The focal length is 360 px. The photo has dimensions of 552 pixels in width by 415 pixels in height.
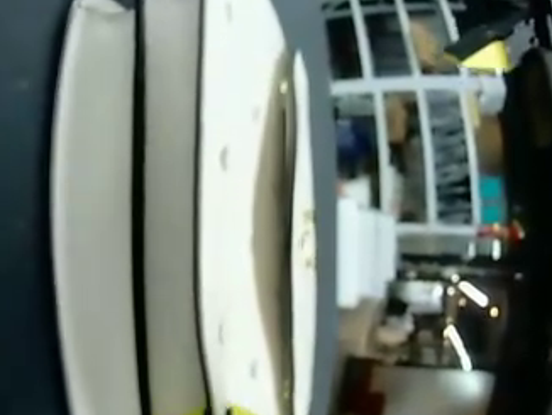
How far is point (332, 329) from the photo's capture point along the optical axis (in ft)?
1.693

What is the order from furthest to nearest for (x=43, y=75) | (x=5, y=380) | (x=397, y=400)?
(x=397, y=400) > (x=43, y=75) > (x=5, y=380)

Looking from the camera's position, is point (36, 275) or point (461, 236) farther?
point (461, 236)

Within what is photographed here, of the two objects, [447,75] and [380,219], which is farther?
[447,75]

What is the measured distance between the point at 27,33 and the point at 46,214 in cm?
6.5

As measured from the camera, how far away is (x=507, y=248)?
3298 mm

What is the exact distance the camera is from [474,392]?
10.644 feet

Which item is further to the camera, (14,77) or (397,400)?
(397,400)

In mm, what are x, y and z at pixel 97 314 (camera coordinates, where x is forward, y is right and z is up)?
(113, -64, -37)

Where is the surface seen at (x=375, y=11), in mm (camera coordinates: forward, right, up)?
(3358, 1121, 2125)

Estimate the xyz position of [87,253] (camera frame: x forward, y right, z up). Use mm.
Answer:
(111, -65, -14)

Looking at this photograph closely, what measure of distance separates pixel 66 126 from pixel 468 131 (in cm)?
295.0

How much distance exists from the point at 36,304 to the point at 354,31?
4.032m

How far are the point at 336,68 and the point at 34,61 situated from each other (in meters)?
3.882

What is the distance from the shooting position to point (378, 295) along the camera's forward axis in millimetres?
1692

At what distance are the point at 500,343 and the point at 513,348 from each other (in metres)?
0.187

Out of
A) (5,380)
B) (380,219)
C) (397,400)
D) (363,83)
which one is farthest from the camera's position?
(397,400)

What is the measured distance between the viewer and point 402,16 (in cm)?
285.0

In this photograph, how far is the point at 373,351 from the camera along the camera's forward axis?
3.796m

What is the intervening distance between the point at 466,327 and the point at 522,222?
1.288 metres

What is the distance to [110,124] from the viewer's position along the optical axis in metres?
0.124

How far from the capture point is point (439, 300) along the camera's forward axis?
357.0 cm

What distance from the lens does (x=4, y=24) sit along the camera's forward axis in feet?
0.266
